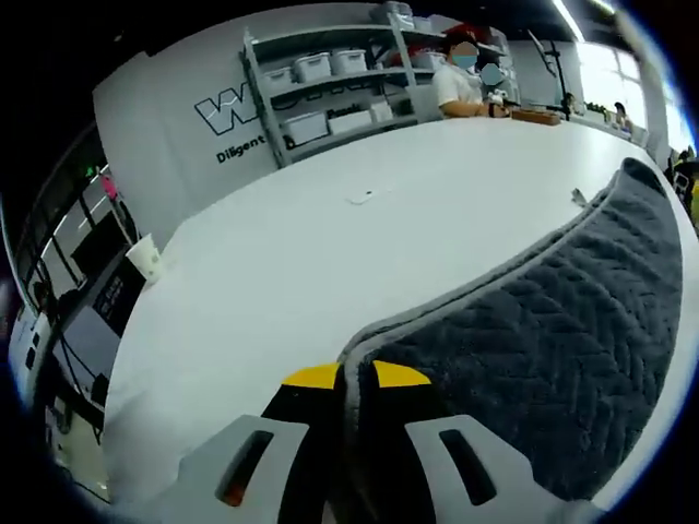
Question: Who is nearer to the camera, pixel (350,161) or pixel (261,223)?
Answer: pixel (261,223)

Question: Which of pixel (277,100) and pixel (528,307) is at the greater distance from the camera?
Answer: pixel (277,100)

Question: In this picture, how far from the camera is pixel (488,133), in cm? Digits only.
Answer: 57.7

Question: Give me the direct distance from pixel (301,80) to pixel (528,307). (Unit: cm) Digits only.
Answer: 220.7

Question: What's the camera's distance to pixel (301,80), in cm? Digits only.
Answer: 151.9

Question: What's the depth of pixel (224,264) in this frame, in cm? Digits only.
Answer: 29.6

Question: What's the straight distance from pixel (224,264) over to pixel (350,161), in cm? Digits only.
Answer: 43.1

